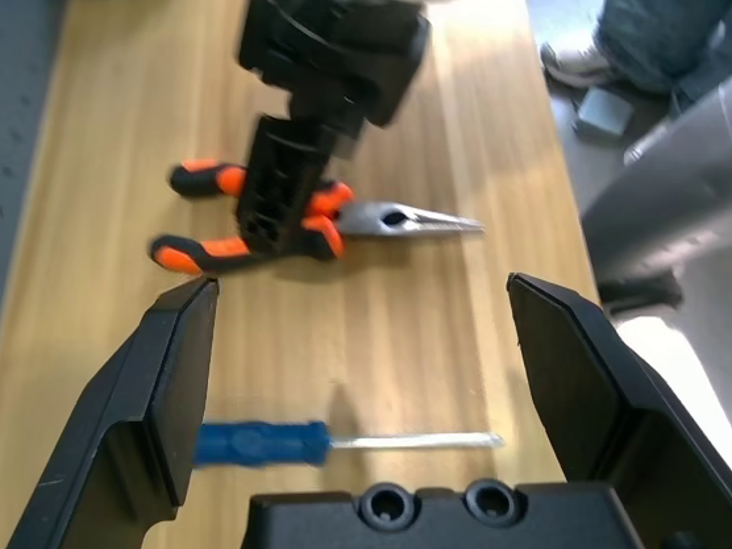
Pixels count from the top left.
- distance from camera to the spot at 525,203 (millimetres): 254
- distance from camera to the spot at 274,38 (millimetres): 175
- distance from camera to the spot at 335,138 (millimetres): 198
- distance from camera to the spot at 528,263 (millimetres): 242
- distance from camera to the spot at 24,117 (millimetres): 298
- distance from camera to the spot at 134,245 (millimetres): 276
